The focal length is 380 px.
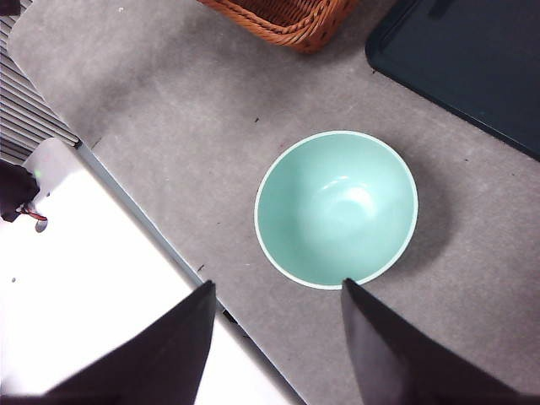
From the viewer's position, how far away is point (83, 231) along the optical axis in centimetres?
42.9

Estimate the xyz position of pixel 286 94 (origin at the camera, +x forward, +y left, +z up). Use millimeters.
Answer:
(387, -10, 108)

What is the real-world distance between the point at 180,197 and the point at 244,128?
3.84 inches

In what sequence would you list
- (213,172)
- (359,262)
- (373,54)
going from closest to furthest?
(359,262), (373,54), (213,172)

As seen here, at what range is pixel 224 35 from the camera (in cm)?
44.2

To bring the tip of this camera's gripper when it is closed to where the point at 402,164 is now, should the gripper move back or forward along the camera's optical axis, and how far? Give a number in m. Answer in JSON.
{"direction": "forward", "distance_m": 0.154}

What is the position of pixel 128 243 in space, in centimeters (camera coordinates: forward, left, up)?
(40.3, 15.6, -4.4)

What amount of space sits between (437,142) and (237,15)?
0.703ft

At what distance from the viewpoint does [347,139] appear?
11.75 inches

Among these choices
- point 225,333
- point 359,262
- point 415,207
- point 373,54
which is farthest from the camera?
point 373,54

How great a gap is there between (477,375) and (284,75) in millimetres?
363

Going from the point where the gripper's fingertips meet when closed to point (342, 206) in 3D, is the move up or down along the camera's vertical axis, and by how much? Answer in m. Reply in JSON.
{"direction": "up", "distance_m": 0.025}

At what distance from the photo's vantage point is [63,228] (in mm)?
442

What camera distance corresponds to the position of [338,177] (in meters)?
0.329

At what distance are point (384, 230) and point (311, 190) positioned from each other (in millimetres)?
70

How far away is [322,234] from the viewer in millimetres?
326

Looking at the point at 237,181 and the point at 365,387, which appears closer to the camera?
the point at 365,387

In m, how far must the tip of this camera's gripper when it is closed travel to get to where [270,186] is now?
0.191

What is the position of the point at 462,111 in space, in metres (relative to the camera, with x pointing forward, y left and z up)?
(0.311, -0.151, 0.073)

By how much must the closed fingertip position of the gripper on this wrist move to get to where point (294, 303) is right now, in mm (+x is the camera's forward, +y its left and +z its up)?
(199, -14, -57)

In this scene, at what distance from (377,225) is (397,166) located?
5.5cm

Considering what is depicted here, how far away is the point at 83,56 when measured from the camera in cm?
52.6

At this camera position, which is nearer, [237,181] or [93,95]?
[237,181]

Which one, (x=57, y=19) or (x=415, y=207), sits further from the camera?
(x=57, y=19)

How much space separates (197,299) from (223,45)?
392 mm

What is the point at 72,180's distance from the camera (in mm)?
460

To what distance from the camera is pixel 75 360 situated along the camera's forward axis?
0.383 metres
